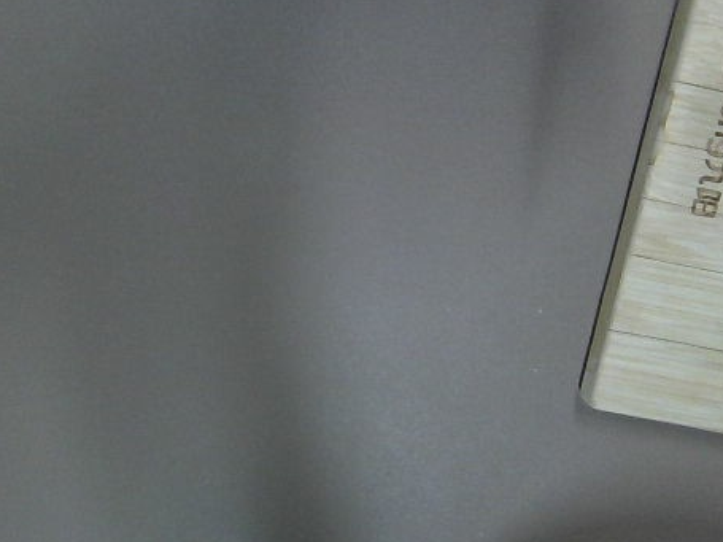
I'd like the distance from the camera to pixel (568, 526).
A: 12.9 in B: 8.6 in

A: 12.9 in

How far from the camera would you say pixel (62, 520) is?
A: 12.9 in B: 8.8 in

A: 12.9 in

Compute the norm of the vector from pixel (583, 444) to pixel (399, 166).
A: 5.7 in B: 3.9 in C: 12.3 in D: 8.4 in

A: 5.7 in

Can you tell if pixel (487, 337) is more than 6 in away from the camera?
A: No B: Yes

B: Yes

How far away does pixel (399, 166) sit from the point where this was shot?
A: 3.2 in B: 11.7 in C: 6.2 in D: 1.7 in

B: 11.7 in

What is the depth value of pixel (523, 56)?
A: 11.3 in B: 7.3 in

A: 11.3 in

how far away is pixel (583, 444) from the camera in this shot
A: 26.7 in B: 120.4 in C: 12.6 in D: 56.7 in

C: 12.6 in

